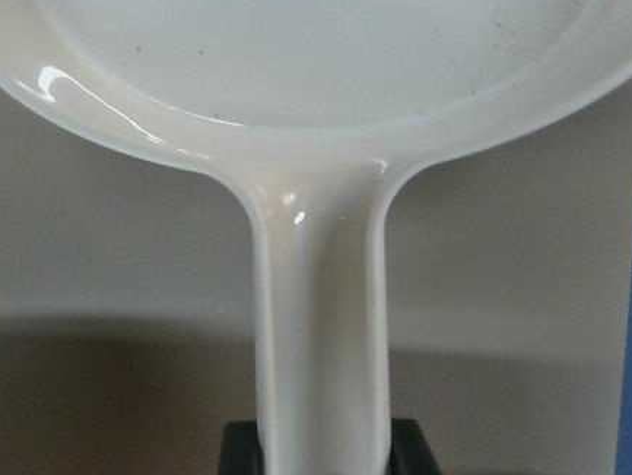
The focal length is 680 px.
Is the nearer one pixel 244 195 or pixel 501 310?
pixel 244 195

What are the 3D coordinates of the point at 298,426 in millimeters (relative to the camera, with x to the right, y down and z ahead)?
(-4, 45, 165)

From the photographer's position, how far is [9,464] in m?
0.250

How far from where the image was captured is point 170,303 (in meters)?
0.238

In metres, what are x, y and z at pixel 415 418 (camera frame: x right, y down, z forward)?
(0.034, 0.062, 0.238)

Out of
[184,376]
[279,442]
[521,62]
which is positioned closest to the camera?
[279,442]

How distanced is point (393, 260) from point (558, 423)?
0.077 m

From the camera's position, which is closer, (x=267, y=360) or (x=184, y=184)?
(x=267, y=360)

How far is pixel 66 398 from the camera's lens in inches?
9.65

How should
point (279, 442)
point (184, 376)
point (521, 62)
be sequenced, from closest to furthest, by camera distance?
point (279, 442)
point (521, 62)
point (184, 376)

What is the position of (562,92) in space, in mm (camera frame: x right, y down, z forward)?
(65, -38, 184)

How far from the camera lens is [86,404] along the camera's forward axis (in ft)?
0.803

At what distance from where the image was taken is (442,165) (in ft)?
0.744

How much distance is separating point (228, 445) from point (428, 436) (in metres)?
0.112

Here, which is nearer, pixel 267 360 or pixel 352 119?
pixel 267 360

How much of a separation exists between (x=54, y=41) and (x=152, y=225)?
0.226ft

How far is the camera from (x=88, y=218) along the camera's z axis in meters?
0.236

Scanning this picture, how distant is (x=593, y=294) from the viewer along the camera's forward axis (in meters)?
0.229

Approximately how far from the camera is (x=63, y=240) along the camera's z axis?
0.238 metres

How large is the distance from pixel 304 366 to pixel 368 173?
0.050m

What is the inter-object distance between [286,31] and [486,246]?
9.7 cm

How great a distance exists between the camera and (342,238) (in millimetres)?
171

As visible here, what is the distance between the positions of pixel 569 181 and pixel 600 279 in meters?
0.034
